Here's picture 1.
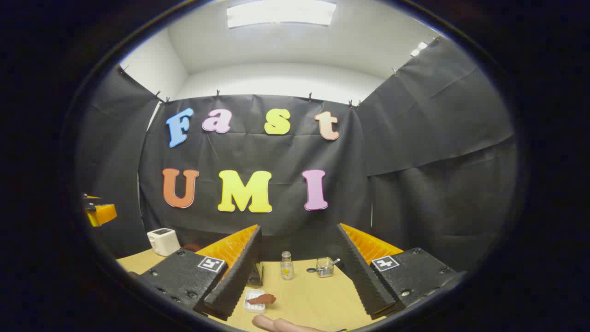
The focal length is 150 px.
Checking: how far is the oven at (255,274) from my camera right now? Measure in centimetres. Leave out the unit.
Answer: 42.3
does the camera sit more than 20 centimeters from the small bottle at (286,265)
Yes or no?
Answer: yes
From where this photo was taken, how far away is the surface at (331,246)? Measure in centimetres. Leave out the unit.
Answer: 87.6
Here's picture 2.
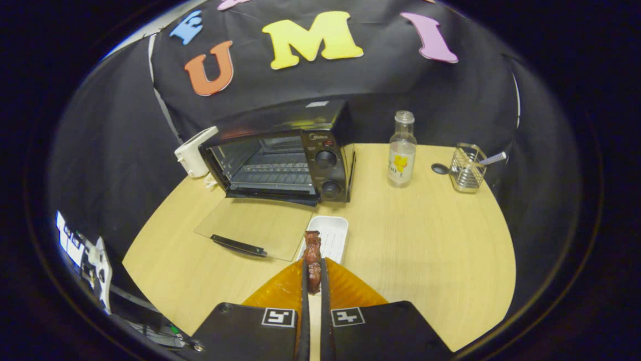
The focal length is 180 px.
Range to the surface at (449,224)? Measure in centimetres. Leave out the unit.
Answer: 29.0
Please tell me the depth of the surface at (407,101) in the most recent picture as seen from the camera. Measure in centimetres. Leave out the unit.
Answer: 53.5
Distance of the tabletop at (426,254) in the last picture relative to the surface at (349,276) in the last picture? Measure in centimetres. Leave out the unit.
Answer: 23.7
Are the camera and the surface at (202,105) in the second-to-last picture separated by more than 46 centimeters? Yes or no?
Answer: yes
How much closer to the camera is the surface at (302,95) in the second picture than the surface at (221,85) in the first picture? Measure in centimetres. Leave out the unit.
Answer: 70.0
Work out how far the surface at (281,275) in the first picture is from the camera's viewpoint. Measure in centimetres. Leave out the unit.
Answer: 51.9
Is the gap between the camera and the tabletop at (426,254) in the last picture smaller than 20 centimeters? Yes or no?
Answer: no
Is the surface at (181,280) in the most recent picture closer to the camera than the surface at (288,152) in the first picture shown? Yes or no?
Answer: yes
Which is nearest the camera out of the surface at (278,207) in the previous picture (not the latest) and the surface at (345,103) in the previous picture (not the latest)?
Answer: surface at (278,207) in the previous picture (not the latest)
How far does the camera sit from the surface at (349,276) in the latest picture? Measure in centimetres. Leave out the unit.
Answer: 10.5
